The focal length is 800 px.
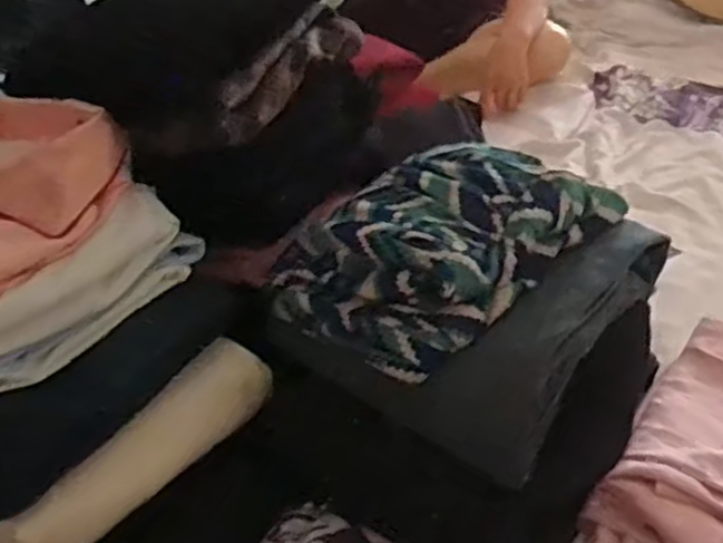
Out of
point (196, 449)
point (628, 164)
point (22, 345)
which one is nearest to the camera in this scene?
point (22, 345)

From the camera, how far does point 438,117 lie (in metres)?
0.941

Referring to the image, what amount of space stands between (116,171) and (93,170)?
1.7cm

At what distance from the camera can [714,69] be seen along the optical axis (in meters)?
1.389

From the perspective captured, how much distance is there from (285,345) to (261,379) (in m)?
0.037

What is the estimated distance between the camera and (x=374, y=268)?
0.618 metres

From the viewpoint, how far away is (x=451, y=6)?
168.4cm

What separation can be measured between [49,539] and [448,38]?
1399 mm

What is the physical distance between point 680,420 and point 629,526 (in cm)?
10.2

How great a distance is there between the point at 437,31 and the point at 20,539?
140.3 cm

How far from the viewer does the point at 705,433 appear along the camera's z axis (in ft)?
2.063

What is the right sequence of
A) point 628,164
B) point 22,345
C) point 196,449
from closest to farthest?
point 22,345 → point 196,449 → point 628,164

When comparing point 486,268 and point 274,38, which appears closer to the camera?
point 486,268

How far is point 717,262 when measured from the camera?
0.927 metres

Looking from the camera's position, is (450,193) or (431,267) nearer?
(431,267)

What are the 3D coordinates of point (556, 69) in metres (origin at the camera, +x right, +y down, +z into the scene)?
(0.348, -0.360, 1.385)

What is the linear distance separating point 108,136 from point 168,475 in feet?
0.855

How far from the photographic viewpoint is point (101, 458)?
0.575 metres

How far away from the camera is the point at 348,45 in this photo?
76.7 centimetres

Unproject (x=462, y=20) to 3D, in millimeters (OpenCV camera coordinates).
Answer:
(222, -548, 1701)

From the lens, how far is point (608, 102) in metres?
1.309

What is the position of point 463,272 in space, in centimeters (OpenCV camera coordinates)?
(7.5, 0.0, 57.9)

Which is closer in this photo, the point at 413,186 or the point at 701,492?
the point at 701,492
